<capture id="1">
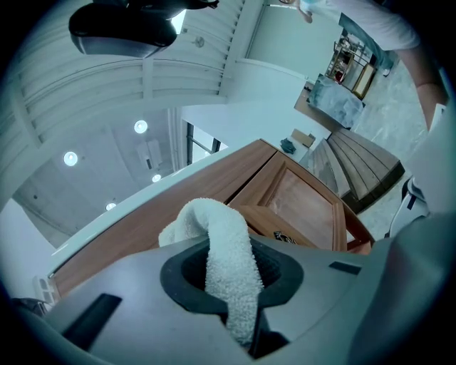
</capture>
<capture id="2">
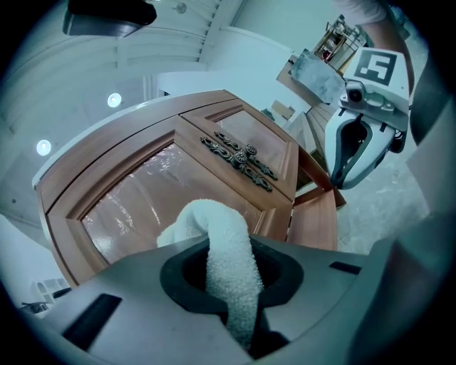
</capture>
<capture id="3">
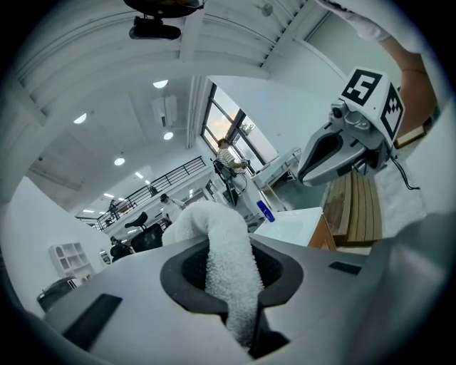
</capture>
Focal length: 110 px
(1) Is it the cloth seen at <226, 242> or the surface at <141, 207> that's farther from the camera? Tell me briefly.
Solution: The surface at <141, 207>, it's more distant.
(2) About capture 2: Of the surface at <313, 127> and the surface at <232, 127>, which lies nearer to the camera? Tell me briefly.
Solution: That would be the surface at <232, 127>.
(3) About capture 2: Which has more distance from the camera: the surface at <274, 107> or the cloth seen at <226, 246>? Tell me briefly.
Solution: The surface at <274, 107>, I'd say.
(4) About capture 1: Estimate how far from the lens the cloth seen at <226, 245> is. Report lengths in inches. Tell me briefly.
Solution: Looks like 2.6in.
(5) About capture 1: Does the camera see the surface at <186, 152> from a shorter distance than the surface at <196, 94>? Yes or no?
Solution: No
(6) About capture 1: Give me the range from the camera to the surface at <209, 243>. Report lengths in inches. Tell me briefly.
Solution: 2.8in, roughly.
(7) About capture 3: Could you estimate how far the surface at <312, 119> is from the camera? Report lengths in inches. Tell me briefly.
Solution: Around 68.6in.
